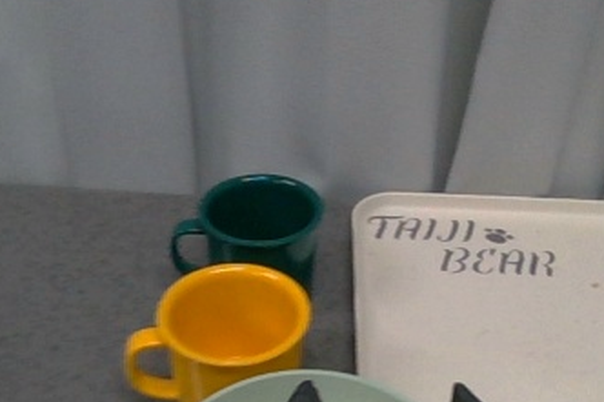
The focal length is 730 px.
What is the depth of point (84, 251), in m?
0.520
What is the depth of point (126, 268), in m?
0.506
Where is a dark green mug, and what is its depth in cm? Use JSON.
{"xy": [261, 217], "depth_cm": 46.9}
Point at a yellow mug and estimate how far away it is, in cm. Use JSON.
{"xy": [231, 319], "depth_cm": 39.1}
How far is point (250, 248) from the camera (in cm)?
41.1
